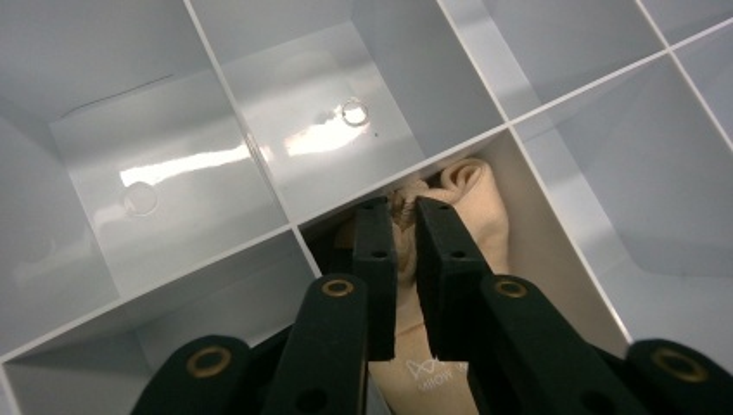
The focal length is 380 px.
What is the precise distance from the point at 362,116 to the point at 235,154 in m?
0.051

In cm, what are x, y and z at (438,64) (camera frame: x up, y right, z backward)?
(4.4, 2.2, -11.5)

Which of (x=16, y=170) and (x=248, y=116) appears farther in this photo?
(x=248, y=116)

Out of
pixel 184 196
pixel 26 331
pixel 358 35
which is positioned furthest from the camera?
pixel 358 35

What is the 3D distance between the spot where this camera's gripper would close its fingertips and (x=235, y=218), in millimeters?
61

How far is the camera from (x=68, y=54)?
0.110 meters

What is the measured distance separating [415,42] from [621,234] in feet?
0.382

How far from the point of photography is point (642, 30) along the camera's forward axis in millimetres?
116

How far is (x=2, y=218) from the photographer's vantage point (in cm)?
9.0

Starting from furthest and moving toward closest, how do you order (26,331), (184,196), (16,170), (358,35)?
(358,35)
(184,196)
(16,170)
(26,331)

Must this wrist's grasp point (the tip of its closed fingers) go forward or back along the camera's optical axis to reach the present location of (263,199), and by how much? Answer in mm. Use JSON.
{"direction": "forward", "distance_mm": 25}

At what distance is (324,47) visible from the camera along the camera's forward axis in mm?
154

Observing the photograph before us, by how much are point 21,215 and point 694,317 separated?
0.641 ft

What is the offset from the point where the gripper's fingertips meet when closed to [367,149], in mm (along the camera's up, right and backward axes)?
(30, -9, -34)

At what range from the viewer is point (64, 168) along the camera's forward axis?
0.129 meters

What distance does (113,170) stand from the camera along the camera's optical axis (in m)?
0.132

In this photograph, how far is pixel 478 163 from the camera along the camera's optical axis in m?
0.107

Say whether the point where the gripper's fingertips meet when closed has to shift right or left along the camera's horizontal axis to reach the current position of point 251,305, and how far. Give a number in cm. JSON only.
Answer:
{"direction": "left", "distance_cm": 5.0}

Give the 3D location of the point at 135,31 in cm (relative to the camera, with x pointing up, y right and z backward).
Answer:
(5.3, -7.0, -11.3)

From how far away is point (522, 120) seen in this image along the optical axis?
0.099m

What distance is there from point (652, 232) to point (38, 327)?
0.638 ft

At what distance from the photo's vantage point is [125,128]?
5.31 inches

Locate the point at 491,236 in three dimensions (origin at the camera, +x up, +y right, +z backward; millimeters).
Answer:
(-8, 36, -108)

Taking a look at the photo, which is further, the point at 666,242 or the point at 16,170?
the point at 666,242

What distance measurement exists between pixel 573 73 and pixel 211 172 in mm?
142

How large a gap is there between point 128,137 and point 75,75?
0.024m
